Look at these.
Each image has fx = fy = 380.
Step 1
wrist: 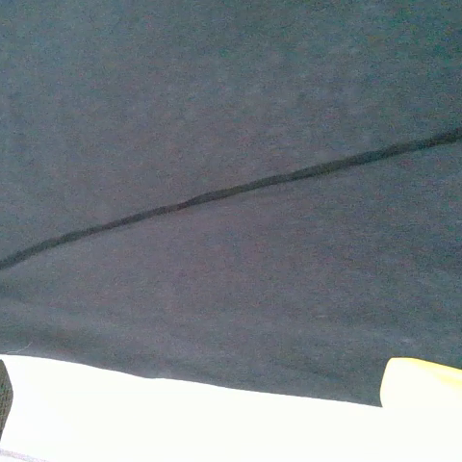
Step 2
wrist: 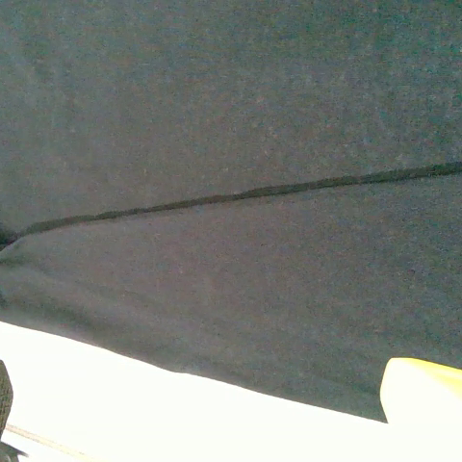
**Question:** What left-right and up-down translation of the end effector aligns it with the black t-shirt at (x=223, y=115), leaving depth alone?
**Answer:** 1.7 centimetres to the right, 4.0 centimetres up

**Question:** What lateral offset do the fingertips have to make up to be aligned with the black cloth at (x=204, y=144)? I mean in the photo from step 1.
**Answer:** 0.6 centimetres to the right

